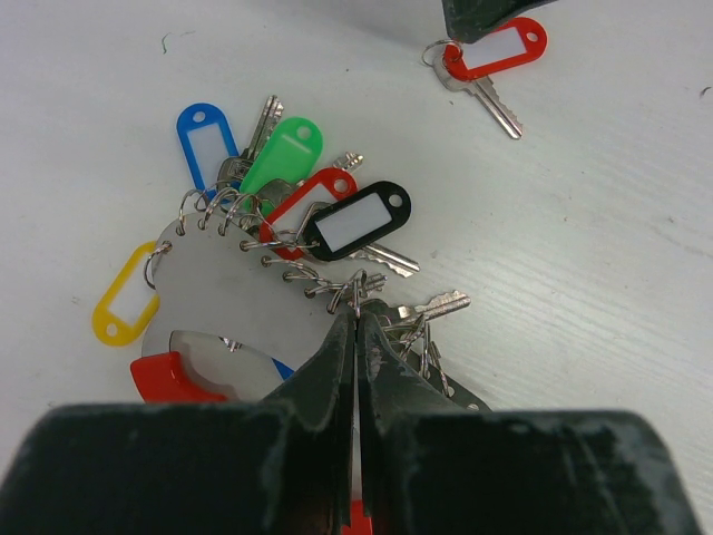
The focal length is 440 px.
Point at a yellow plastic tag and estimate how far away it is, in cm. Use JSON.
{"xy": [115, 331], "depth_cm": 18.3}
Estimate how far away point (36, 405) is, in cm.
17.9
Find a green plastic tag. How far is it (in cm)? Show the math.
Position in the image: (287, 156)
Edge pixels: (262, 148), (308, 177)
Apparent size = √((308 - 262)² + (177 - 148)²) = 54 px
Physical size ≈ 2.3 cm
Distance from the camera = focal length × physical size / apparent size = 440 × 2.3 / 54 = 18.7 cm
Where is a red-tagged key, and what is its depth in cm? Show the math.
Position in the image: (518, 44)
Edge pixels: (446, 65), (545, 32)
Apparent size = √((545 - 446)² + (65 - 32)²) = 104 px
Physical size ≈ 4.9 cm
Distance from the camera = focal length × physical size / apparent size = 440 × 4.9 / 104 = 20.7 cm
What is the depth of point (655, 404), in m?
0.174
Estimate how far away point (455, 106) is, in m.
0.195
